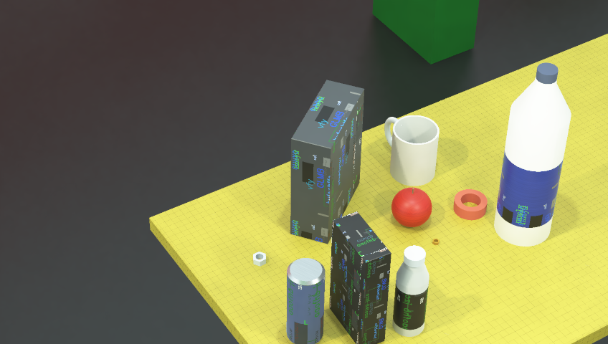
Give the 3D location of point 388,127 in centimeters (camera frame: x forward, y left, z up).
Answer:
(223.9, -14.0, 7.3)

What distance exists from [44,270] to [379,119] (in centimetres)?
93.7

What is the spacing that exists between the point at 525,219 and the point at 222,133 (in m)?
1.41

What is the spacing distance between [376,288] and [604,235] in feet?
1.49

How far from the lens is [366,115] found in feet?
11.22

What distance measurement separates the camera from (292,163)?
79.49 inches

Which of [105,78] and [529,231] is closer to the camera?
[529,231]

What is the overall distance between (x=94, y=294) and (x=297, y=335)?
3.649ft

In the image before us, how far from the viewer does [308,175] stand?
202.4 cm

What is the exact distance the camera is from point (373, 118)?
3.41 metres

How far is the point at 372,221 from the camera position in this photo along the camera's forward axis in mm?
2142

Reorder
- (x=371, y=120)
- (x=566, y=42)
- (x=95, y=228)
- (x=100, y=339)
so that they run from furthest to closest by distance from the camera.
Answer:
(x=566, y=42)
(x=371, y=120)
(x=95, y=228)
(x=100, y=339)

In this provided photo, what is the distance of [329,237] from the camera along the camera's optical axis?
2101 millimetres

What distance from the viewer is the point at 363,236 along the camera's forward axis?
185.9 cm

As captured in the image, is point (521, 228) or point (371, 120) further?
point (371, 120)

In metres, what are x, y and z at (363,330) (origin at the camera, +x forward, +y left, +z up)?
(1.913, -0.083, -0.224)

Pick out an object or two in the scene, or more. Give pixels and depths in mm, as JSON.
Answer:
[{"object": "box", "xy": [359, 279], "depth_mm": 1860}]

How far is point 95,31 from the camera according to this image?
367.9 centimetres
